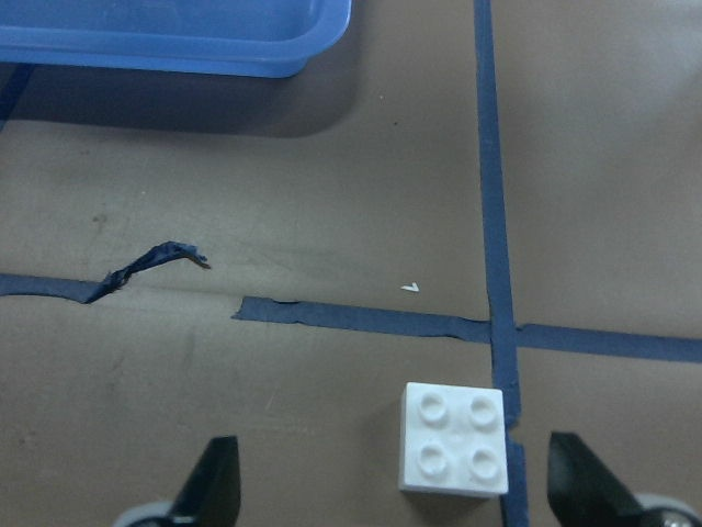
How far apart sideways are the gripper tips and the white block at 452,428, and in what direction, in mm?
19 millimeters to the right
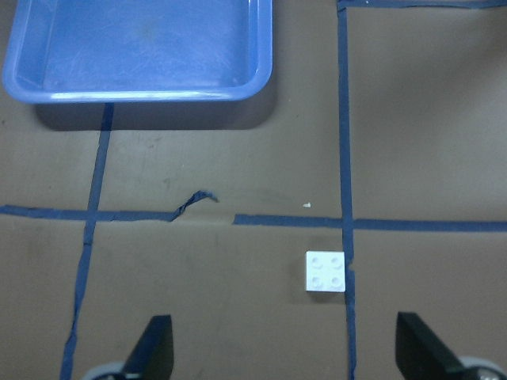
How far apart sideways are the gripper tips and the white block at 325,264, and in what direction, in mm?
45 millimeters to the right
